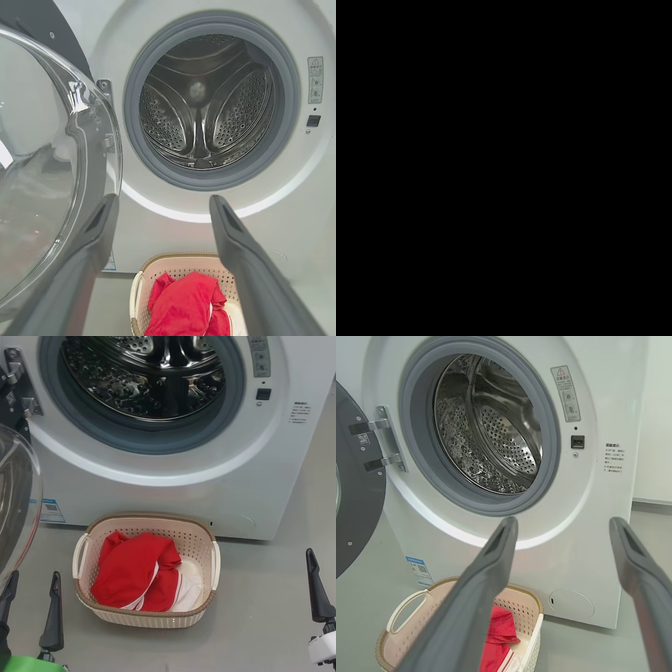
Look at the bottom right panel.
Order point (435, 589) and point (397, 364) by distance to the camera: which is closest? Point (397, 364).
camera to point (547, 390) distance pls
Roughly is fine. About 14 inches.
Find the distance between point (435, 589) and point (424, 533). Roughly is fine. About 5 inches.
How far is point (424, 533) from where the picture was taken? Roughly is fine. About 24 inches.
As seen in the photo, which lies farther from the camera: point (437, 428) or point (507, 663)? Point (437, 428).
Measure how far point (601, 650) and point (547, 390) are from each other. Roughly is fine. About 21 inches.
